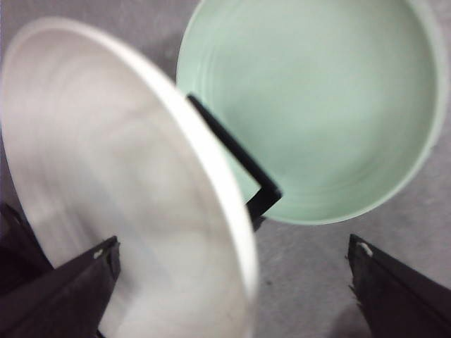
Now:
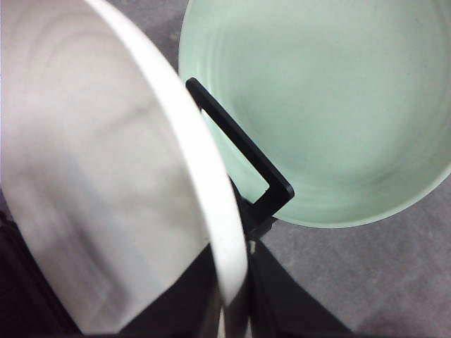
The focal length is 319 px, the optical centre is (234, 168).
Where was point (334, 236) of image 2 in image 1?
[316, 233]
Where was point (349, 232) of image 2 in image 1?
[330, 230]
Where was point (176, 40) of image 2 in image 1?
[172, 56]
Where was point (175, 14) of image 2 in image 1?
[169, 34]
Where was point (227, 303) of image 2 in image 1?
moved
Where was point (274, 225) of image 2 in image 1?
[263, 224]
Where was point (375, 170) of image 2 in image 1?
[351, 173]
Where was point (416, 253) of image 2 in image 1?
[388, 248]
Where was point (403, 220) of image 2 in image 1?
[377, 218]
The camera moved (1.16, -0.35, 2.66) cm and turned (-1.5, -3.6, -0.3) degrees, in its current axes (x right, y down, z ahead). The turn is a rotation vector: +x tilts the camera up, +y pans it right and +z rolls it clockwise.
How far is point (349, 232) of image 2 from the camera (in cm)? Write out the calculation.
Match in image 1: (330, 230)
Lens distortion: small
Without the rotation = (330, 230) rotated by (1.5, 3.6, 0.3) degrees = (351, 223)
Disparity in y = 223 - 232 = -9 px, too small to triangulate
Depth by eye ≈ 28.0 cm
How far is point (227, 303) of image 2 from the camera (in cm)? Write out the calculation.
Match in image 1: it moved, so can't triangulate
Depth by eye ≈ 9.0 cm
